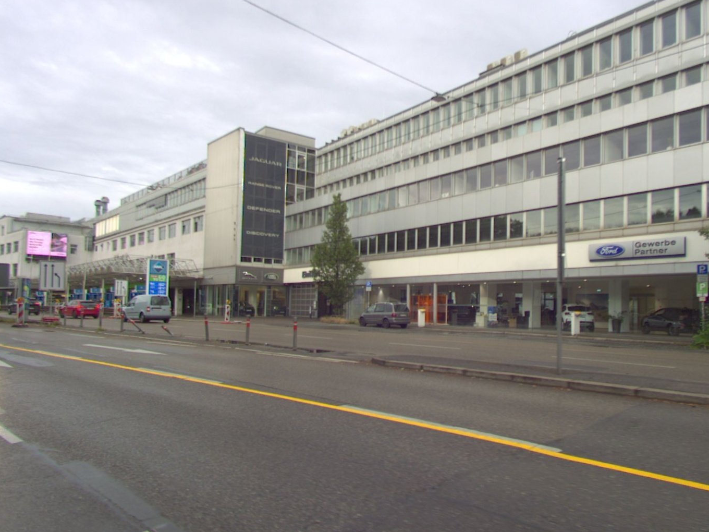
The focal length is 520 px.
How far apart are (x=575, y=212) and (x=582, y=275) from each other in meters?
4.54

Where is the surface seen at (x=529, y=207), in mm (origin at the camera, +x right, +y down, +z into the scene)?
(10597, -3437, 31022)

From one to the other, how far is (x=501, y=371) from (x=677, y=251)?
1938cm

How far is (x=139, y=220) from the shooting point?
78.9 metres

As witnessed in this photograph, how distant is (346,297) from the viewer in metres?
41.8

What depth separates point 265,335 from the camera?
2340cm

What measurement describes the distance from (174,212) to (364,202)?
31776 mm

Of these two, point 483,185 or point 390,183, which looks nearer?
point 483,185

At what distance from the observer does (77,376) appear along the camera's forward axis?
396 inches

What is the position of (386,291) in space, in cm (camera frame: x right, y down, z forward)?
(294, 225, 4747)

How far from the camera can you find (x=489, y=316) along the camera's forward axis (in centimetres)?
3797

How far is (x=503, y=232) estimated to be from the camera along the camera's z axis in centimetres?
3929

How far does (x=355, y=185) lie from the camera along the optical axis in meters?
53.5

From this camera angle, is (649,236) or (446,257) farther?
(446,257)

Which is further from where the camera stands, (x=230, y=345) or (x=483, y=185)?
(x=483, y=185)

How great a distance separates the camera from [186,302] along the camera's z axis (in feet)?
249

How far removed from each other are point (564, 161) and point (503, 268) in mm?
24166

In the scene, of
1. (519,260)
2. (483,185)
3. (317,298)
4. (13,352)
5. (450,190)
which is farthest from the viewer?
(317,298)

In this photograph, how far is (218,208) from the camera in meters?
57.3

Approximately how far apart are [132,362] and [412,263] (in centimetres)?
2879

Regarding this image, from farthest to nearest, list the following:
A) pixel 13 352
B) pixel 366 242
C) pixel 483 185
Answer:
pixel 366 242 → pixel 483 185 → pixel 13 352

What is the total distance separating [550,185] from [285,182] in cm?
3387

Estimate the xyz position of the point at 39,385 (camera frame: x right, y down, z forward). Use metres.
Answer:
(-5.34, 1.98, 9.07)
